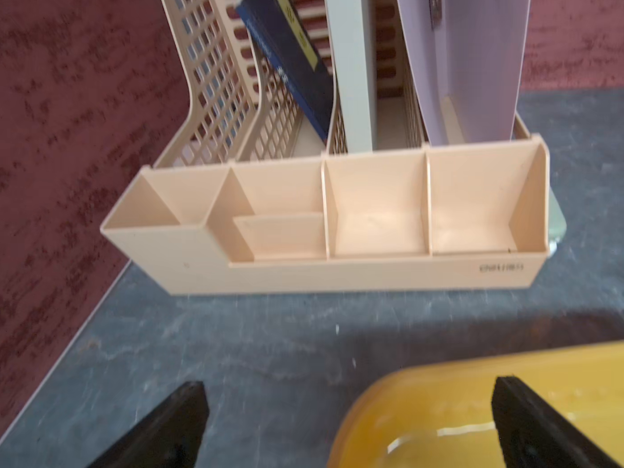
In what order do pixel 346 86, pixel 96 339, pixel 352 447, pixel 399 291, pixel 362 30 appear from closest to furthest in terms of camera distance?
pixel 352 447 → pixel 362 30 → pixel 346 86 → pixel 399 291 → pixel 96 339

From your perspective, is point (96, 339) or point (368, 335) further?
point (96, 339)

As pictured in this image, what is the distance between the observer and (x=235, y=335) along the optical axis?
0.265 meters

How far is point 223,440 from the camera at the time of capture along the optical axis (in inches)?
8.56

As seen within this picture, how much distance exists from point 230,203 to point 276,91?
0.602 ft

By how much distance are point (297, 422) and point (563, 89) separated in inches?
19.93

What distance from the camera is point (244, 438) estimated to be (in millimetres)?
215

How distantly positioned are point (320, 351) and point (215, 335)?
0.093 m

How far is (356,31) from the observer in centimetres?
17.2

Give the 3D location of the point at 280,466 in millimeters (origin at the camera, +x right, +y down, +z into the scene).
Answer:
(-18, 138, 200)

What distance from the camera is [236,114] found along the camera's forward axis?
1.441 feet

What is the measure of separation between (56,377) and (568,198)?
1.591 feet

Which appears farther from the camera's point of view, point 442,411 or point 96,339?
point 96,339

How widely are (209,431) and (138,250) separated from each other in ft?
0.444

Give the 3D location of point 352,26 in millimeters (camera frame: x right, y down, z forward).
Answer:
(25, -115, 171)

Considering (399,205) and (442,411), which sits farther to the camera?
(399,205)

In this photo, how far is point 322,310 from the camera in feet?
0.851

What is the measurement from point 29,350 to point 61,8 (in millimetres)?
319

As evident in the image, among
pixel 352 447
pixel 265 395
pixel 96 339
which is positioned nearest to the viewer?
pixel 352 447

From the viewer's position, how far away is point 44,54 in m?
0.325

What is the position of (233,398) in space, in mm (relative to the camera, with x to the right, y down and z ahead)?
(-55, 112, 233)

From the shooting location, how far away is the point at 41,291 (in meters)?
0.334

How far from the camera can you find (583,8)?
329 mm
